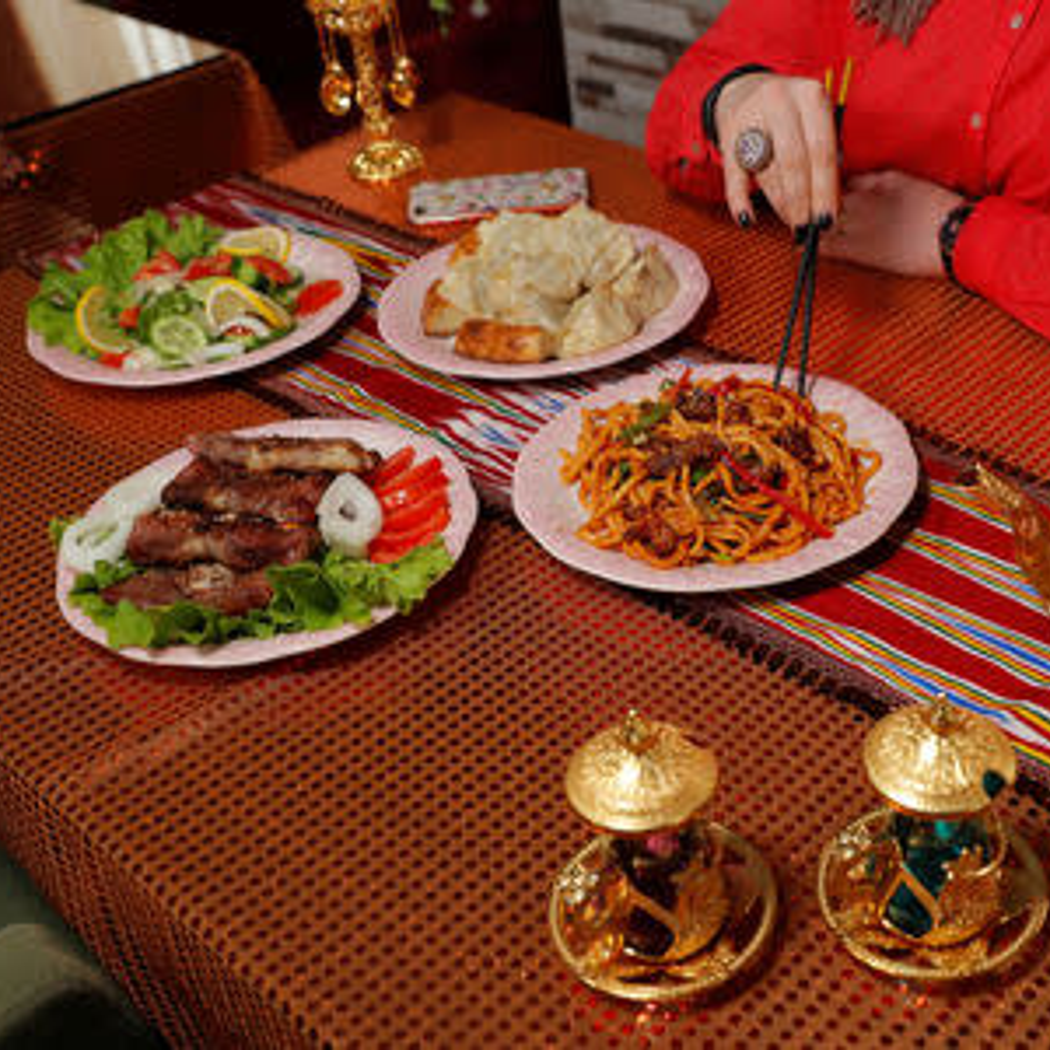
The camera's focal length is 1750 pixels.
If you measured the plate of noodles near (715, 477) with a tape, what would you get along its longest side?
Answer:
22.2 cm
